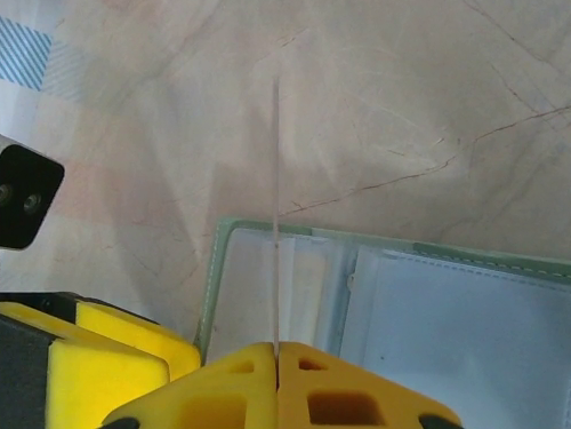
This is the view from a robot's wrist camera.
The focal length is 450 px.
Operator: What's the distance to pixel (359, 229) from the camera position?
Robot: That's 15.4 cm.
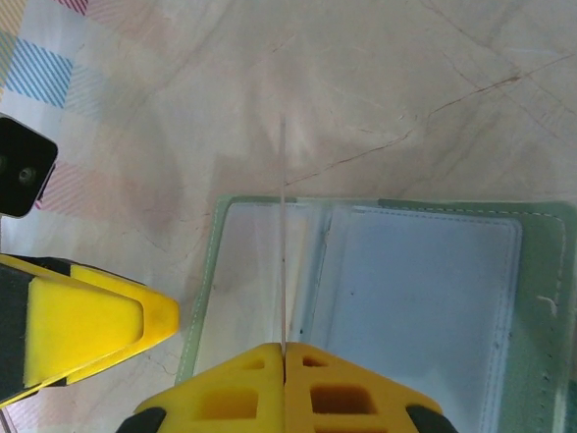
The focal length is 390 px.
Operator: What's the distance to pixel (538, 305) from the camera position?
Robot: That's 9.4 cm.
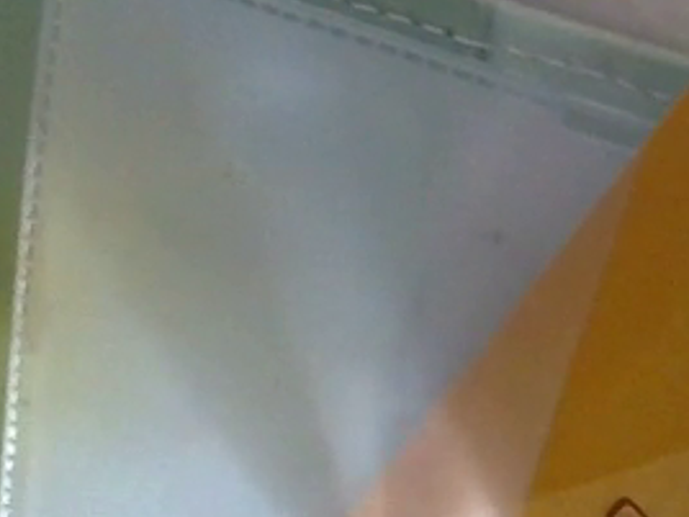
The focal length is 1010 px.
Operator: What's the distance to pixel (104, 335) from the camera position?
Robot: That's 11.2 cm.
